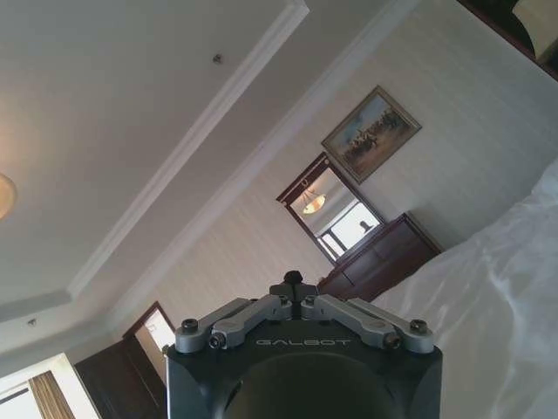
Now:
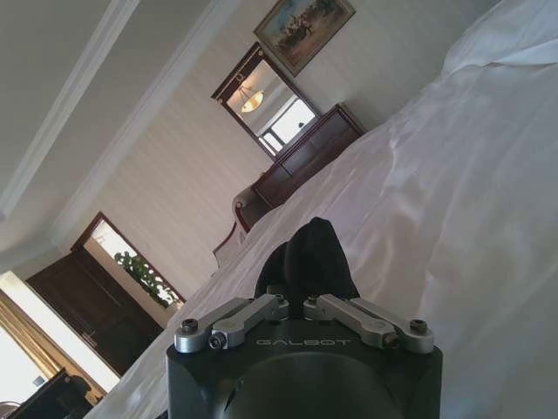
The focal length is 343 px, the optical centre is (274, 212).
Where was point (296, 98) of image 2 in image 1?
[357, 202]
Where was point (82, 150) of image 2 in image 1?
[151, 241]
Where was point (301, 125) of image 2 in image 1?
[364, 230]
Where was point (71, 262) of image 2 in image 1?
[120, 350]
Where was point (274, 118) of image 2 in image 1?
[334, 220]
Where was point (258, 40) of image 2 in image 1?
[325, 150]
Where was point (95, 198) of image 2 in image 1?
[155, 286]
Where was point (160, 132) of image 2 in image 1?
[224, 228]
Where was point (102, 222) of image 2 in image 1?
[156, 311]
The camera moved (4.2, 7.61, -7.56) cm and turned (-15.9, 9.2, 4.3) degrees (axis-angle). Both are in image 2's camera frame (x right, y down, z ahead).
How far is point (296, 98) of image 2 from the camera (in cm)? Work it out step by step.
Same point in image 1: (357, 202)
Lens distortion: small
Without the rotation = (357, 202) rotated by (15.9, -9.2, -4.3) degrees = (298, 100)
Disparity in x = 298 - 296 = 2 px, too small to triangulate
Depth by eye ≈ 344.7 cm
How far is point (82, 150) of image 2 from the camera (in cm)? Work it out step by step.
Same point in image 1: (151, 241)
Lens distortion: small
Without the rotation = (151, 241) rotated by (15.9, -9.2, -4.3) degrees = (81, 156)
Disparity in y = 156 - 150 = 6 px, too small to triangulate
Depth by eye ≈ 366.9 cm
